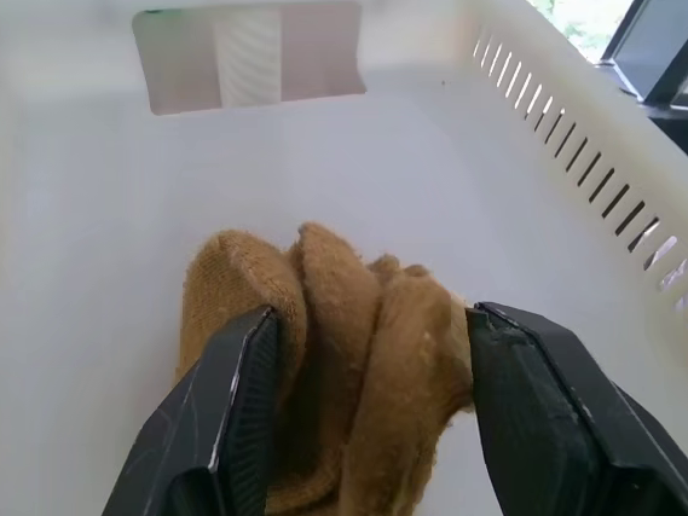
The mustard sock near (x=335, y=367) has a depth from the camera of 9.6 centimeters.
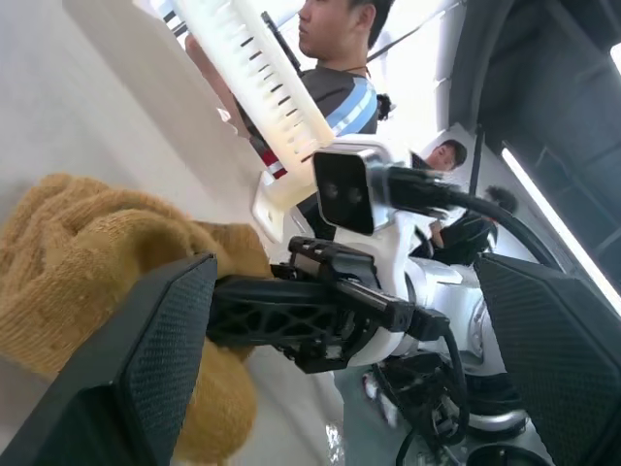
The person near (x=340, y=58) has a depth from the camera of 91.6 centimeters.
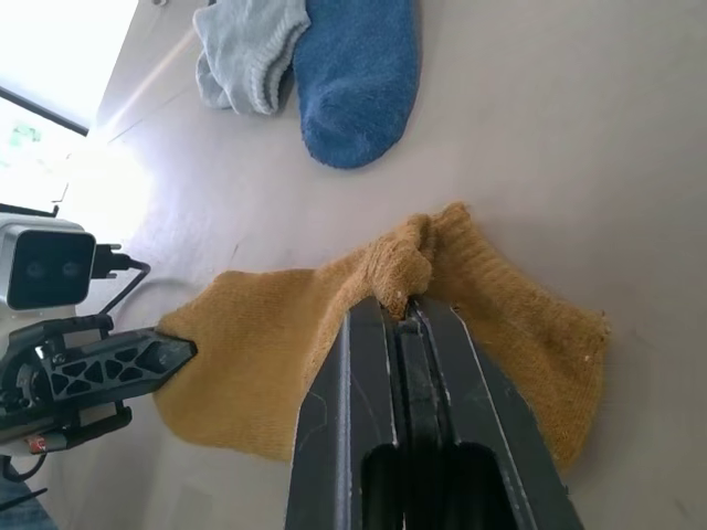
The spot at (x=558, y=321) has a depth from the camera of 11.1 centimeters.
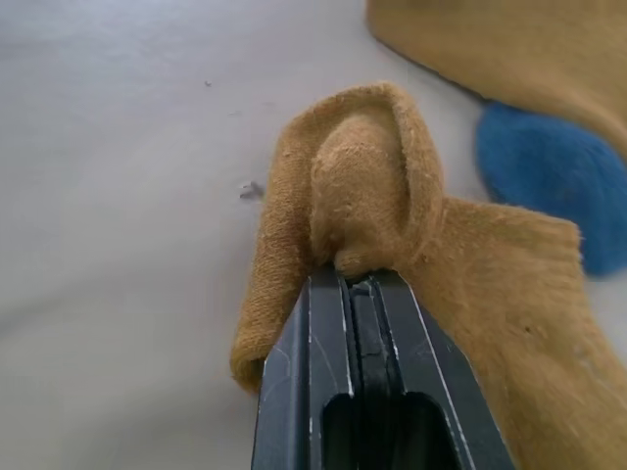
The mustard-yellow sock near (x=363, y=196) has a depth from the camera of 9.0 centimeters.
